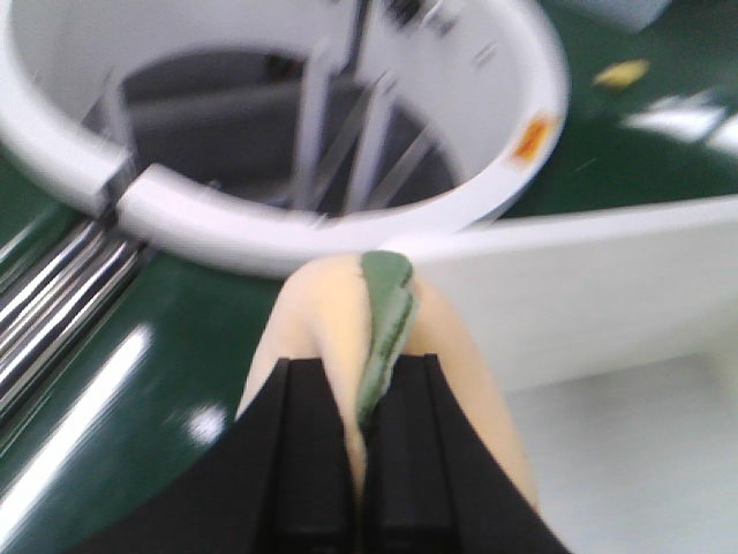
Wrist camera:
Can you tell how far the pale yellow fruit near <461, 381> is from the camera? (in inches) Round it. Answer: About 5 in.
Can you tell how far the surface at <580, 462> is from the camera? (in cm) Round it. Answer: About 45 cm.
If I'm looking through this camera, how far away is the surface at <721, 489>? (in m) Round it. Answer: About 0.45 m.
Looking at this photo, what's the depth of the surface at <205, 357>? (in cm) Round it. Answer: About 46 cm.
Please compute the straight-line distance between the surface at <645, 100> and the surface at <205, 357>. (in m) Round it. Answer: About 0.64 m.
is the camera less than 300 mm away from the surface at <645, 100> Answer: No.
